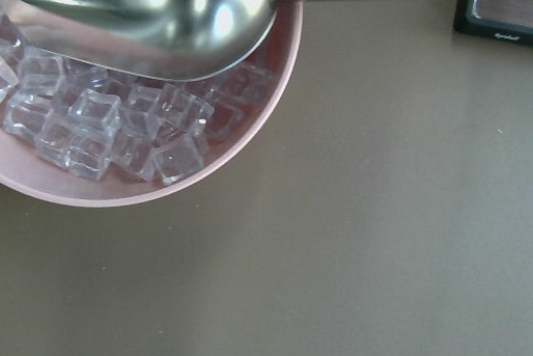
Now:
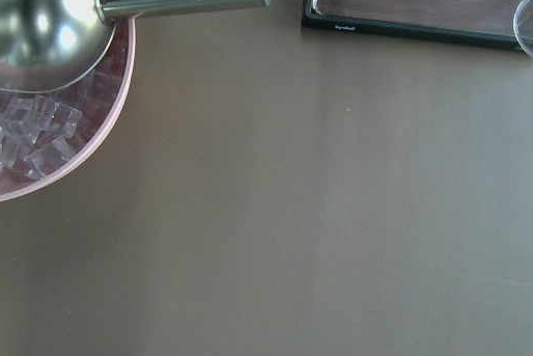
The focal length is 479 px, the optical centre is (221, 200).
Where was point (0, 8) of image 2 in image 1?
out of view
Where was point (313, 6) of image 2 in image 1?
[473, 9]
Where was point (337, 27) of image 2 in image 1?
[497, 35]
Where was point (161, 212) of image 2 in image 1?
[276, 229]
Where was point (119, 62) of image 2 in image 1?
[275, 54]
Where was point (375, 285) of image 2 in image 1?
[518, 338]
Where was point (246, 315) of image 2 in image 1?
out of view
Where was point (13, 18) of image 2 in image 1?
out of view
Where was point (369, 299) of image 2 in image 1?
[509, 353]
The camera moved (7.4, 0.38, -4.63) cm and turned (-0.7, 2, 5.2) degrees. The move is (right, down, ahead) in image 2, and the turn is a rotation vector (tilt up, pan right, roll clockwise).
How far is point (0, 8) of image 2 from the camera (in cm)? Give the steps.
Same point in image 1: out of view, so can't triangulate
Estimated depth ≈ 26.8 cm
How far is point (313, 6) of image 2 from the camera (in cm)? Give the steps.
Same point in image 1: (473, 9)
Lens distortion: small
Corrected for the turn = (473, 9) rotated by (0.7, -2, -5.2) degrees = (435, -16)
Disparity in x = 435 − 313 = 122 px
Pixels from centre = 435 − 221 = 214 px
Depth = (focal length × move right − pixels from centre × move ahead) / disparity = (479 × 7.4 − 214 × (-4.63)) / 122 = (3544.6 − (-990.82)) / 122 = 4535.42 / 122 = 37.2 cm
